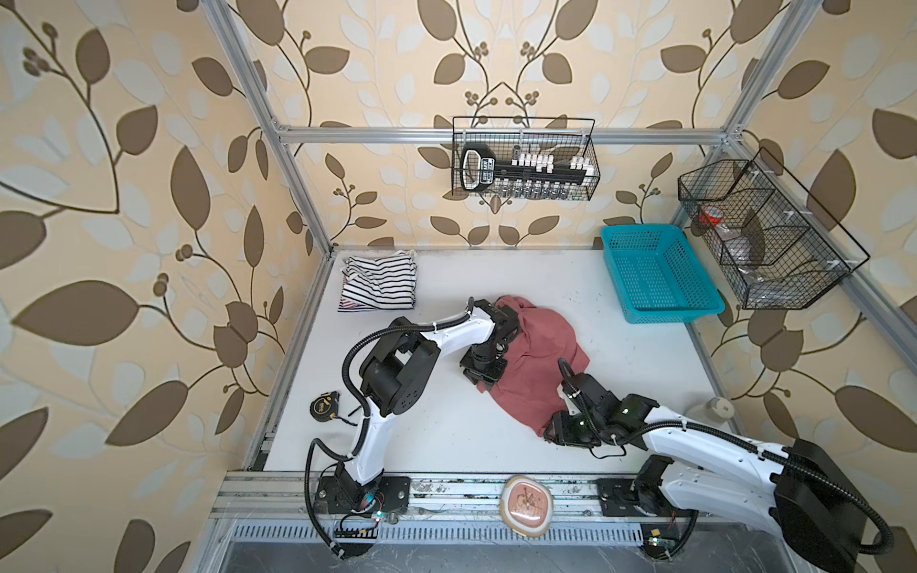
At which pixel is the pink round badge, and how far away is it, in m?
(527, 504), 0.719 m
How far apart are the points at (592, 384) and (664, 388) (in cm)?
35.6
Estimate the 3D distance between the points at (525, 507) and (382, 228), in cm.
90.8
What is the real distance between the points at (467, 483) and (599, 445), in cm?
30.0
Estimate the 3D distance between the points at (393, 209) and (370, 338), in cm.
72.5
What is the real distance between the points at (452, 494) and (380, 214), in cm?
82.6
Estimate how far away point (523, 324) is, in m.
0.922
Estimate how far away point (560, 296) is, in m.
1.107
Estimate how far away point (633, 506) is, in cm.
74.0
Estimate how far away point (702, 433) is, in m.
0.520
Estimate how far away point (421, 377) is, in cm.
53.2
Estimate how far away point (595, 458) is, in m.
0.701
